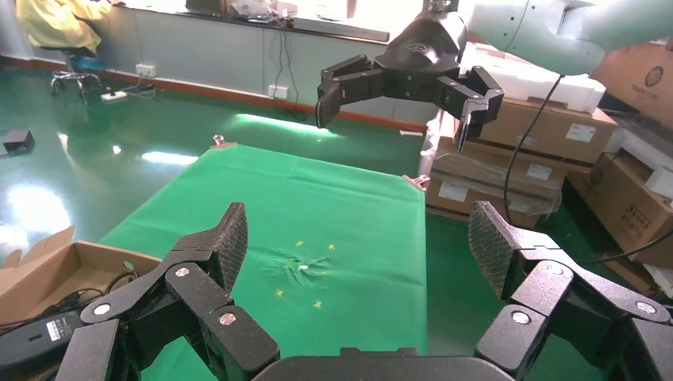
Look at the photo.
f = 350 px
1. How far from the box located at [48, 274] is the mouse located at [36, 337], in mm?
About 102 mm.
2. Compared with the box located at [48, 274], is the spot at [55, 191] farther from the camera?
yes
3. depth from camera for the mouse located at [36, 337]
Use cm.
Around 44.3 cm.
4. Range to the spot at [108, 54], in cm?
Somewhere near 315.8 cm.
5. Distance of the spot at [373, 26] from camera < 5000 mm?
yes
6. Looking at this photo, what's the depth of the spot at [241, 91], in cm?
Roughly 312.4 cm.
